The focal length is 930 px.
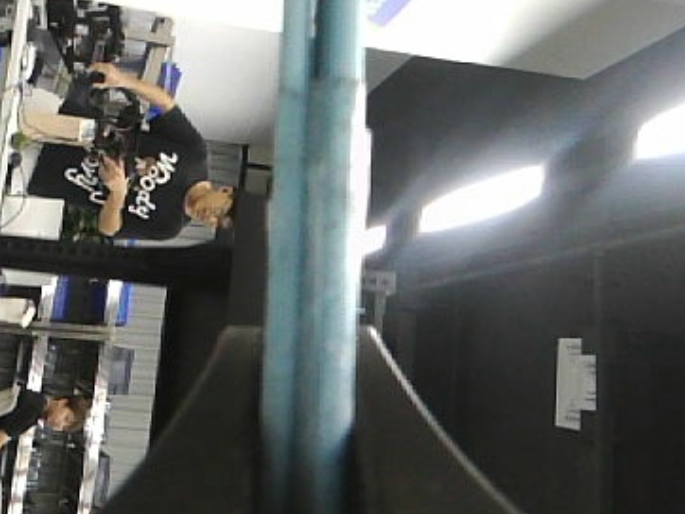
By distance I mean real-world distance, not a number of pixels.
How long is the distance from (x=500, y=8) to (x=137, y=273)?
2286 millimetres

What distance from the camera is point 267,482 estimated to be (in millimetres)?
101

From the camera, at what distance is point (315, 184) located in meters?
0.090

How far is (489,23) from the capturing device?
3742 mm

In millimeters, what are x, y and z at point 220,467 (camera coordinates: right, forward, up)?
(-11, 86, -19)

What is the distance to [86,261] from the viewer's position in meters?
1.753

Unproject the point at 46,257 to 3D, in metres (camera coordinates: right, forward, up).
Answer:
(-0.542, 1.707, -0.002)

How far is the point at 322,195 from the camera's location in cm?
9.0

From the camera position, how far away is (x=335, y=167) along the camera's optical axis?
0.091 m

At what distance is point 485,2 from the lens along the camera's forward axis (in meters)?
3.521

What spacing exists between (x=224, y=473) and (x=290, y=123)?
3.4 cm

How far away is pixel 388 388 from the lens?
3.97 inches

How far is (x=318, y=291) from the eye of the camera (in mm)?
93

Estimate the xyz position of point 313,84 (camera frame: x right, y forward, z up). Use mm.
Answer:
(-3, 91, 17)
